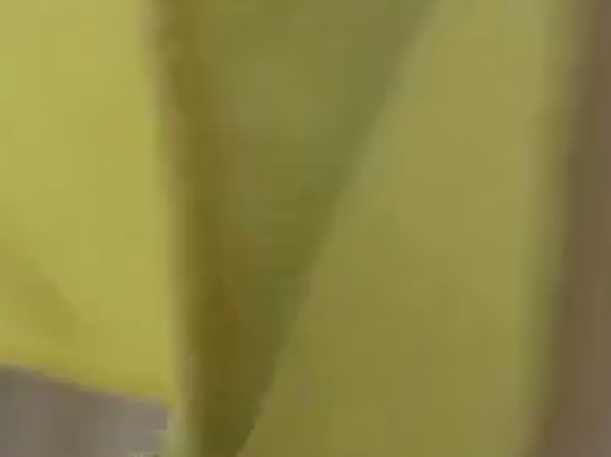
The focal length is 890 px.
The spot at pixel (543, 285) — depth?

8.5 inches

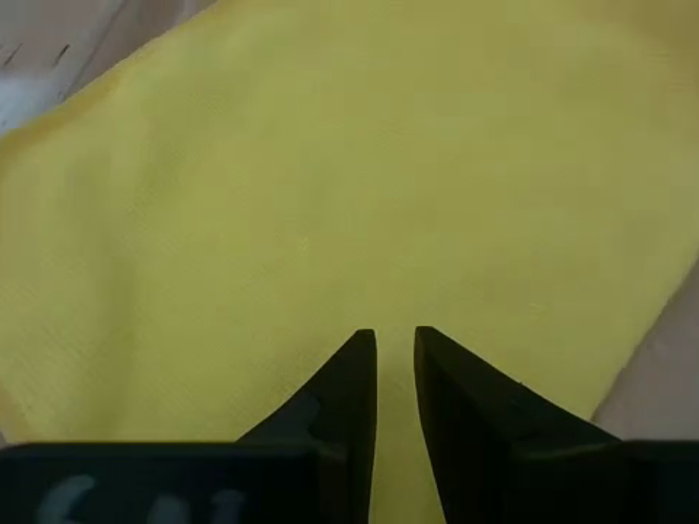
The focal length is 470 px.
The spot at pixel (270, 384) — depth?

5.0 inches

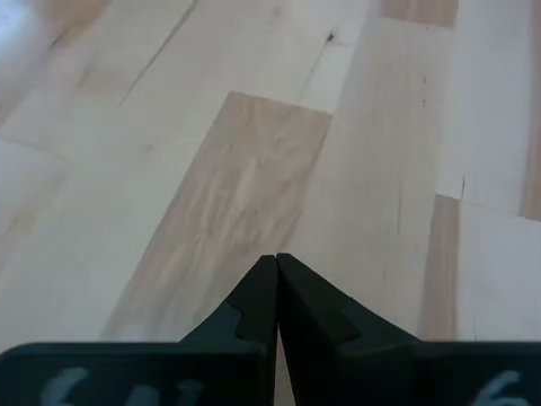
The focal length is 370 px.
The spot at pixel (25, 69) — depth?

6.5 inches

